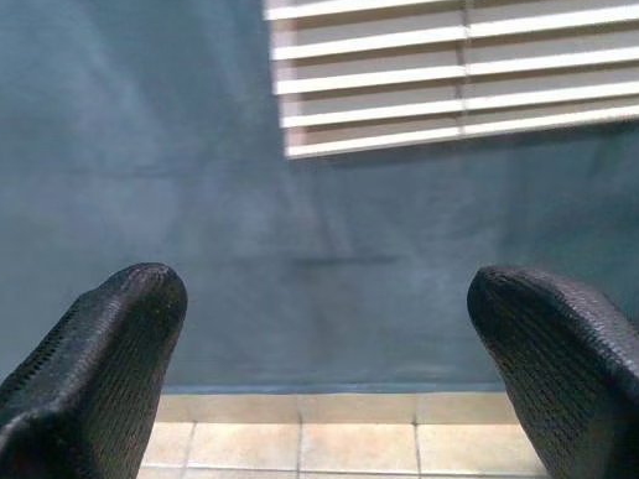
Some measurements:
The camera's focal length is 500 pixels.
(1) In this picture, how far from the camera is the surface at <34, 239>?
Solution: 57.4 cm.
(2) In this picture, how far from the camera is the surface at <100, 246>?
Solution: 58.0 cm.
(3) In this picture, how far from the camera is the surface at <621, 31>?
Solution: 35.4 cm.
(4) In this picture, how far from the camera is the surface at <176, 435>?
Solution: 84.3 cm.
